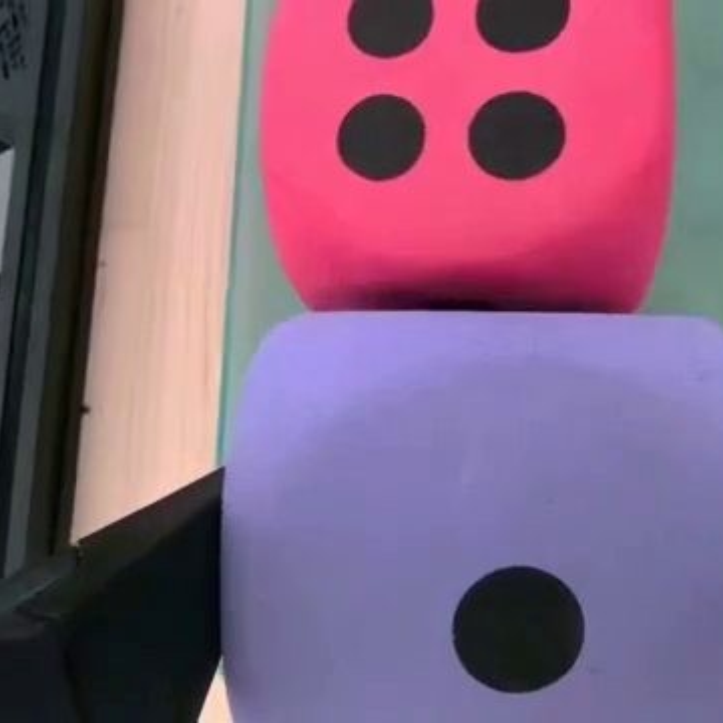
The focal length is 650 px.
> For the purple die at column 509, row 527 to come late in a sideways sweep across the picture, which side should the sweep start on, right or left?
left
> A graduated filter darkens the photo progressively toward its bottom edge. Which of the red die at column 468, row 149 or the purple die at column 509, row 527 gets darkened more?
the purple die
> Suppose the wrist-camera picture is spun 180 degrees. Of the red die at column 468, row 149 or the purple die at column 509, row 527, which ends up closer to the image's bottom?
the red die
